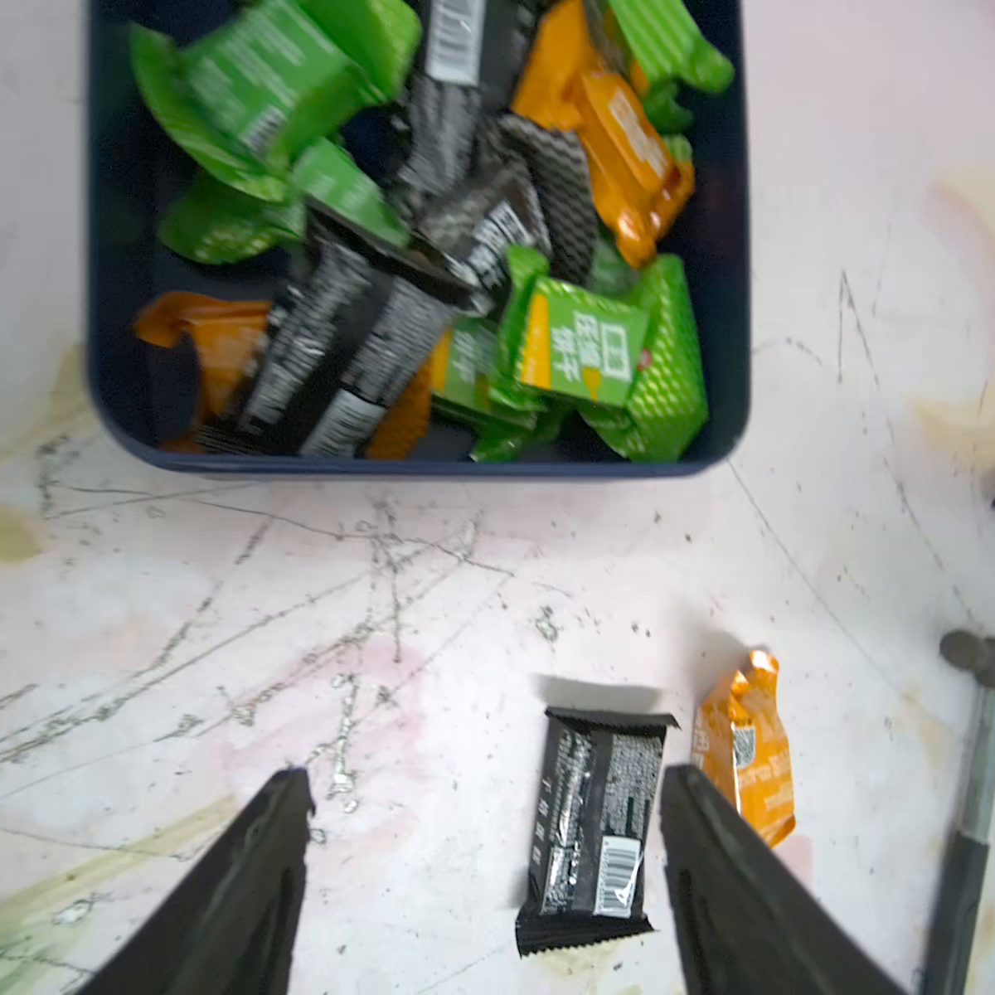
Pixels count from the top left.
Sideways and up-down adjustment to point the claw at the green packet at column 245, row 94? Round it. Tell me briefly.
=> Roughly 7 centimetres left and 11 centimetres up.
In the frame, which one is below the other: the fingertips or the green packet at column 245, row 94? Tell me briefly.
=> In the frame, the fingertips are below the green packet at column 245, row 94.
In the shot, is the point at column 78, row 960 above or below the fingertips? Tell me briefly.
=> In the shot, the point at column 78, row 960 is below the fingertips.
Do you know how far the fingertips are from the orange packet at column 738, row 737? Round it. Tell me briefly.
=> My estimate: 15 centimetres.
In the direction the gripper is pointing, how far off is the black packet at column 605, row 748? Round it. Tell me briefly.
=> Looks like 8 centimetres.
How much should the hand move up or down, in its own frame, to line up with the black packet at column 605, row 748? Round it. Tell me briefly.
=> Move the gripper 9 centimetres down.
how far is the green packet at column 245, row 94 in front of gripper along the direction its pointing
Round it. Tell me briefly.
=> 14 centimetres more.
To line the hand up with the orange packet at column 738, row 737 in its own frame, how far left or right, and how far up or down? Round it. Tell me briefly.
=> Move 9 centimetres right and 8 centimetres down.
